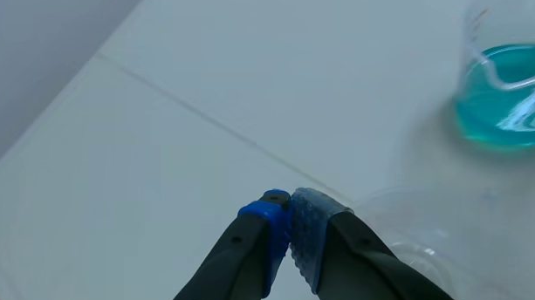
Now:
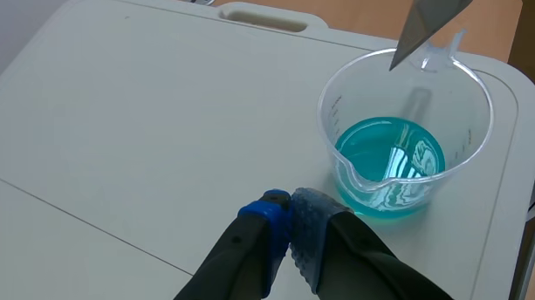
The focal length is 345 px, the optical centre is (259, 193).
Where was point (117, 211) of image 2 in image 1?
[228, 119]
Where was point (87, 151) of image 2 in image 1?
[205, 66]
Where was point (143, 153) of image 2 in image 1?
[256, 71]
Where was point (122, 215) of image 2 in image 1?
[232, 123]
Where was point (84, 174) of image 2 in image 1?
[201, 86]
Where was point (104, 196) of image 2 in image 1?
[217, 106]
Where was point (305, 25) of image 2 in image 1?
out of view
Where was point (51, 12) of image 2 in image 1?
out of view
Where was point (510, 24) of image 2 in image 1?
out of view
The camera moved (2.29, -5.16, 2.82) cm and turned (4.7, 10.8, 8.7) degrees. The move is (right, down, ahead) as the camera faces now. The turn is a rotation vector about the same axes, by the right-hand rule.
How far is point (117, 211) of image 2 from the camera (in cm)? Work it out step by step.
In image 1: (228, 119)
Lens distortion: small
With the camera's turn undone = (228, 119) rotated by (-4.7, -10.8, -8.7) degrees = (152, 157)
Parallax in y = 157 − 211 = -54 px
Pixels from centre = 157 − 193 = -36 px
Depth = (focal length × move down − pixels from centre × move ahead) / parallax = (345 × (-5.16) − (-36) × 2.82) / (-54) = (-1780.2 − (-101.52)) / (-54) = -1678.68 / (-54) = 31.1 cm
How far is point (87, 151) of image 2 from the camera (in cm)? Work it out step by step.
In image 1: (205, 66)
Lens distortion: small
With the camera's turn undone = (205, 66) rotated by (-4.7, -10.8, -8.7) degrees = (121, 106)
Parallax in y = 106 − 151 = -45 px
Pixels from centre = 106 − 193 = -87 px
Depth = (focal length × move down − pixels from centre × move ahead) / parallax = (345 × (-5.16) − (-87) × 2.82) / (-45) = (-1780.2 − (-245.34)) / (-45) = -1534.86 / (-45) = 34.1 cm
